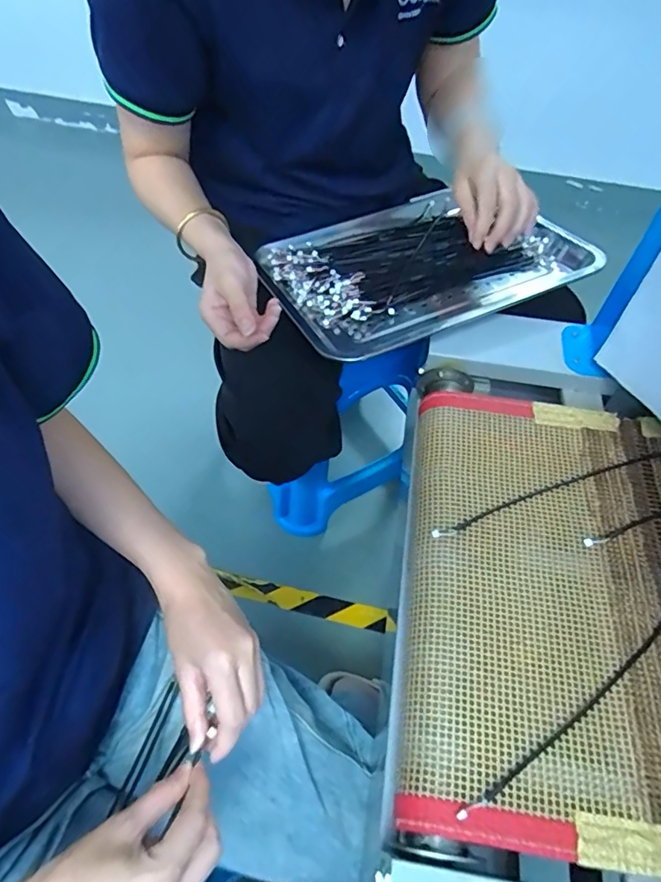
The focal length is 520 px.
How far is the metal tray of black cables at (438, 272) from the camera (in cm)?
68.6
